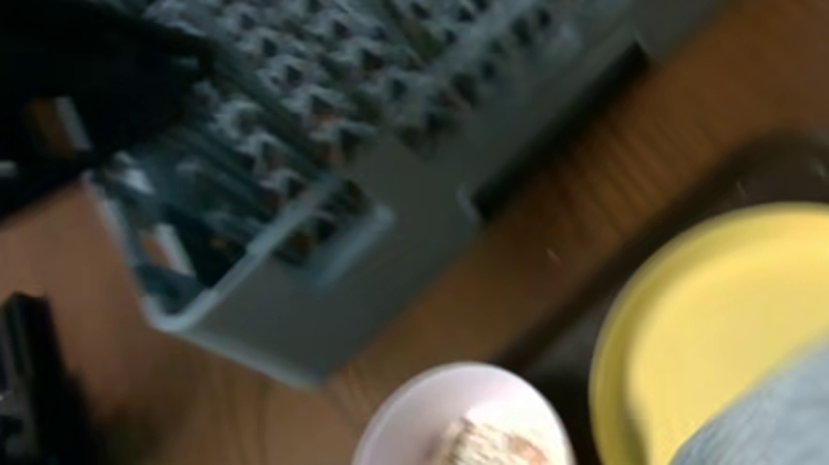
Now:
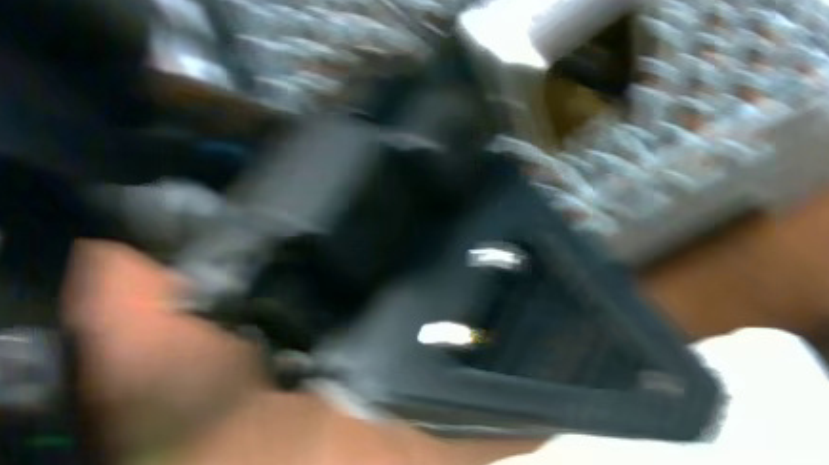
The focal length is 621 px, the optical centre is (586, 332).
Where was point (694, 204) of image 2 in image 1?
[560, 72]
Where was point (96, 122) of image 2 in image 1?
moved
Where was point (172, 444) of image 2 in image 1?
[154, 456]
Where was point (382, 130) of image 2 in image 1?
out of view
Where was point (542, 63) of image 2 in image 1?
out of view
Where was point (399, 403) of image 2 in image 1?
moved
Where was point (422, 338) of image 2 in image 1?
out of view
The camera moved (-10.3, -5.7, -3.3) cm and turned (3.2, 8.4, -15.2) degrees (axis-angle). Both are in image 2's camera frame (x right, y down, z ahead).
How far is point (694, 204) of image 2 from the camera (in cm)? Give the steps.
Match in image 1: (560, 72)
Lens distortion: small
Corrected for the turn = (560, 72) rotated by (-3.2, -8.4, 15.2) degrees = (535, 100)
Shift in x = 535 − 694 = -159 px
Pixels from centre = 535 − 586 = -51 px
Depth = (focal length × move right − pixels from centre × move ahead) ÷ shift = (621 × (-10.3) − (-51) × (-3.3)) ÷ (-159) = (-6396.3 − 168.3) ÷ (-159) = -6564.6 ÷ (-159) = 41.3 cm
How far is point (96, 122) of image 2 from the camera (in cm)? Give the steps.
Match in image 1: it moved, so can't triangulate
Estimated depth ≈ 14.4 cm
